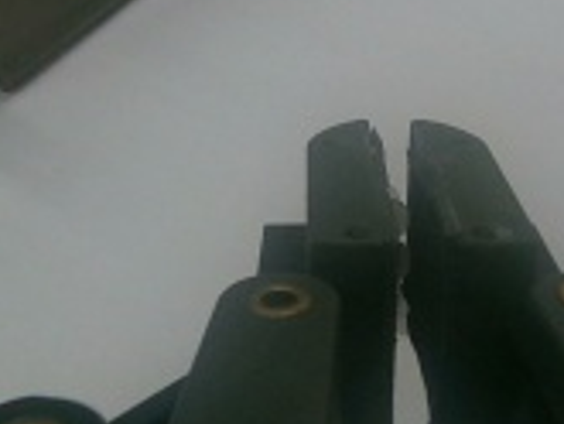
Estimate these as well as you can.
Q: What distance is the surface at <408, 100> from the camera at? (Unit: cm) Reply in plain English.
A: Looking through the camera, the surface at <408, 100> is about 21.8 cm away.
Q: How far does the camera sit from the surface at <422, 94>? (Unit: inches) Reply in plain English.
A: From the viewpoint of this photo, the surface at <422, 94> is 8.6 in away.
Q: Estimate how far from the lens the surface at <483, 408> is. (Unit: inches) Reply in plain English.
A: From the viewpoint of this photo, the surface at <483, 408> is 3.2 in away.
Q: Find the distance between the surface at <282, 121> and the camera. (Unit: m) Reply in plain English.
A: The surface at <282, 121> appears at a camera distance of 0.218 m.
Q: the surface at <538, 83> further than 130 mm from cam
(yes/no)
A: Yes.
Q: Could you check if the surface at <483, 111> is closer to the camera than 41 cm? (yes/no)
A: Yes.
